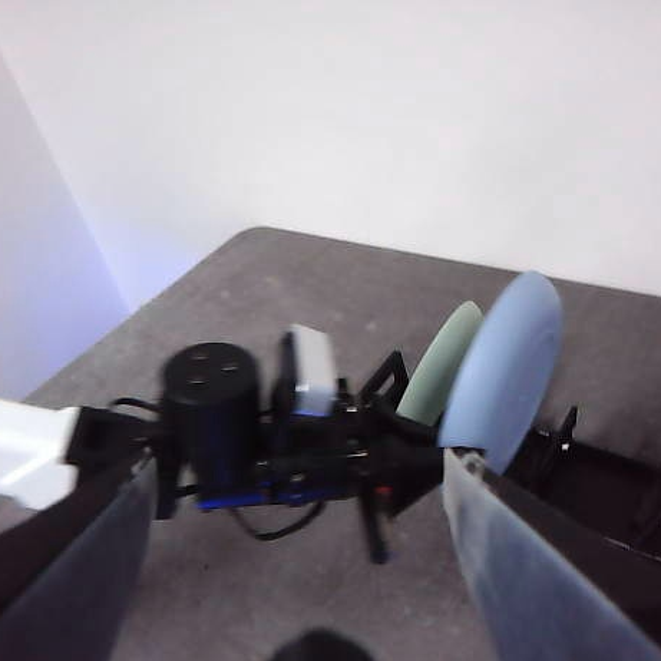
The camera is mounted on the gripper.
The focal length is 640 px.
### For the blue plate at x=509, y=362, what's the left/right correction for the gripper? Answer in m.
Right 0.134 m.

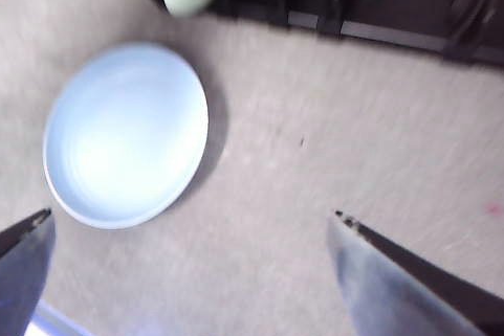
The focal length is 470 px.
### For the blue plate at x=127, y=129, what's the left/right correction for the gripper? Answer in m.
Left 0.079 m.

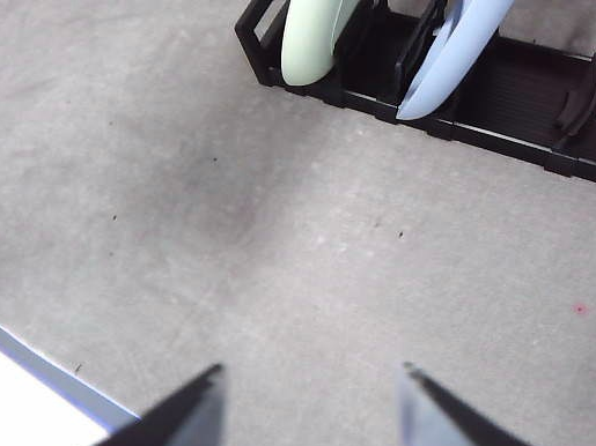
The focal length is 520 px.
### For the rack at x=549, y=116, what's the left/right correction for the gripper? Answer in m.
Right 0.209 m.

